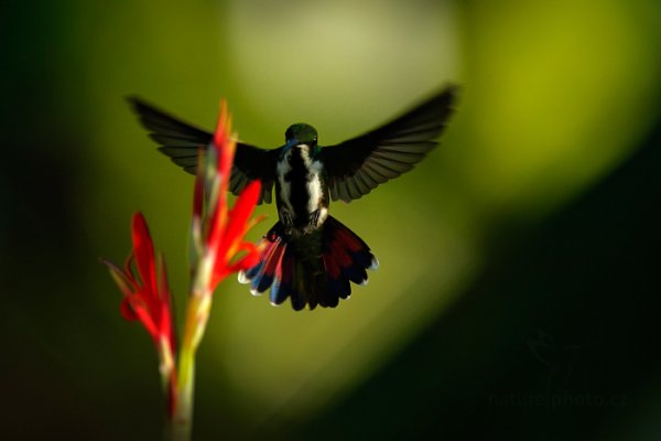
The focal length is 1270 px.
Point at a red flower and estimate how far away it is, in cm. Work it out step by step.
Location: (217, 216)
Opposite edges: (221, 104), (226, 276)
Span in pixels = sqrt((226 - 221)**2 + (276 - 104)**2) = 172 px
Actual span ~ 6.0 cm
Depth = focal length * actual span / span in pixels = 1270 * 6.0 / 172 = 44.3 cm
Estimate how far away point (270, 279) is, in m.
0.580
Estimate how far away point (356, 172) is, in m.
0.621
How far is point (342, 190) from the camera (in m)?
0.625
